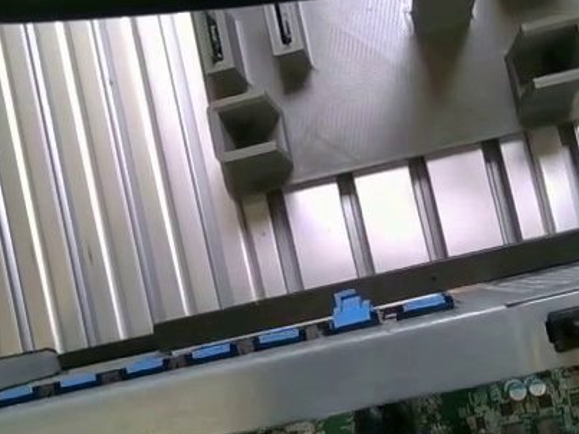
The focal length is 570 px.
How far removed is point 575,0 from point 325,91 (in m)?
0.14

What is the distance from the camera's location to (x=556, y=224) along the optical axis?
285mm

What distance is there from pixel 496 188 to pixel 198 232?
163 millimetres

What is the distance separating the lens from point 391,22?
30.7cm

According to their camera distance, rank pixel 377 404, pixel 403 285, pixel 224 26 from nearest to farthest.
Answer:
pixel 377 404 < pixel 403 285 < pixel 224 26

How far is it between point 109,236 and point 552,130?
250mm

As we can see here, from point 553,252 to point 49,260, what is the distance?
0.28m

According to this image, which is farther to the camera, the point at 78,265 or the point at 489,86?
the point at 78,265

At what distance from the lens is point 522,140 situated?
294 mm

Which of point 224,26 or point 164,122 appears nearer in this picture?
point 224,26

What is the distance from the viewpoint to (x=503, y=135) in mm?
293

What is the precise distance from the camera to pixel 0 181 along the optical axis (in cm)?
34.8

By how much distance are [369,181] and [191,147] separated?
4.03 inches

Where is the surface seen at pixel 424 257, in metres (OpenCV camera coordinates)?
(0.072, 0.022, 0.295)

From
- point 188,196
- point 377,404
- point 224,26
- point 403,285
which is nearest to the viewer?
point 377,404

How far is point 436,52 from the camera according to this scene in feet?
0.99

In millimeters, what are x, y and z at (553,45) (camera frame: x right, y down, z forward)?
(127, -82, 268)

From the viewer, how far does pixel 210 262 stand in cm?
31.7

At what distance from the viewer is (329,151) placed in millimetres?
308

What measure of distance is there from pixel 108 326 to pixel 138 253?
4.5 cm

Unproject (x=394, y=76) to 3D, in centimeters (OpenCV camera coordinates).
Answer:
(5.6, -7.4, 30.5)

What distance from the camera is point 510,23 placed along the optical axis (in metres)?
0.30

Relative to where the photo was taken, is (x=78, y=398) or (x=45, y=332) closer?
(x=78, y=398)
